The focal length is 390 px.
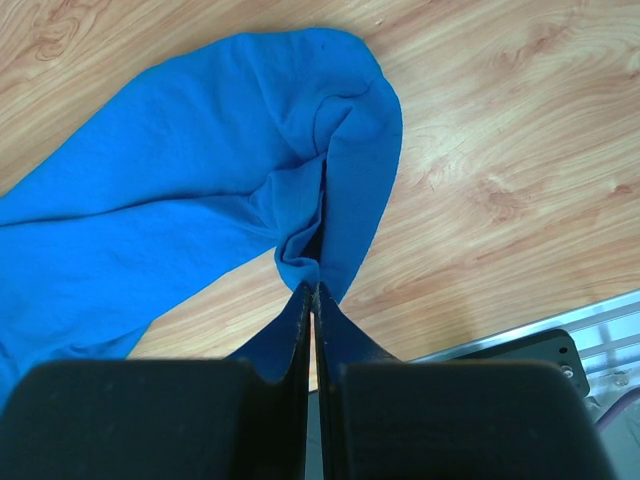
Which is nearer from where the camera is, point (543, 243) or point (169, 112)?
point (169, 112)

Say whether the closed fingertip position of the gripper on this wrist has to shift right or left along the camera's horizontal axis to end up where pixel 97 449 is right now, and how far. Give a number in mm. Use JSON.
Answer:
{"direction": "left", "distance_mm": 16}

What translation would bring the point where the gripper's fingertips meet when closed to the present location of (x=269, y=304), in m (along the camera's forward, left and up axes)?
(0.195, 0.040, -0.038)

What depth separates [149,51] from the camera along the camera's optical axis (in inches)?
10.87

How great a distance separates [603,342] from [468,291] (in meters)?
0.122

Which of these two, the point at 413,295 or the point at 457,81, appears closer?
the point at 457,81

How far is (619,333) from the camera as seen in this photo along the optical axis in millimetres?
313

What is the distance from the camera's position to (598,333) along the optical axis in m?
0.316

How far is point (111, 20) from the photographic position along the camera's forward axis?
0.271 meters

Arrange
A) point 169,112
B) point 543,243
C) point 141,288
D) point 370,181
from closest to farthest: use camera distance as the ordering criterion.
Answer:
point 370,181 < point 169,112 < point 543,243 < point 141,288

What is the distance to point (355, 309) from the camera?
335 mm

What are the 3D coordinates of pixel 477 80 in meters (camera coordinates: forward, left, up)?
(0.258, -0.109, 0.106)

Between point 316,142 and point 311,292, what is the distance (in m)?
0.162

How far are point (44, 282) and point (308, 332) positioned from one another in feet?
1.108

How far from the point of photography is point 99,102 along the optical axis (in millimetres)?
294

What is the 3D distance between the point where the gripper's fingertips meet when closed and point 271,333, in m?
0.056

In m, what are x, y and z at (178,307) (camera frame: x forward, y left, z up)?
(0.357, 0.127, -0.064)

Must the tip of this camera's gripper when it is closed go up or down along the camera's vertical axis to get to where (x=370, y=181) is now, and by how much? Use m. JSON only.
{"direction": "up", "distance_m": 0.057}

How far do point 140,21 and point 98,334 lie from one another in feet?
0.873

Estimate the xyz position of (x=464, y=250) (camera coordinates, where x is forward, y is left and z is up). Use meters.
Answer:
(0.304, -0.117, -0.010)

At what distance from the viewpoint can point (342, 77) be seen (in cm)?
25.5

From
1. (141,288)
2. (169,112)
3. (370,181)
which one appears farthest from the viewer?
(141,288)

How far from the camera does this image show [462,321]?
1.075 feet

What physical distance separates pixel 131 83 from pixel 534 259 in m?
0.326

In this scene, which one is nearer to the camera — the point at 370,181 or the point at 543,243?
the point at 370,181

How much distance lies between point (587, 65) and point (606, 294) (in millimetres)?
175

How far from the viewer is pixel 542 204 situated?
0.283 metres
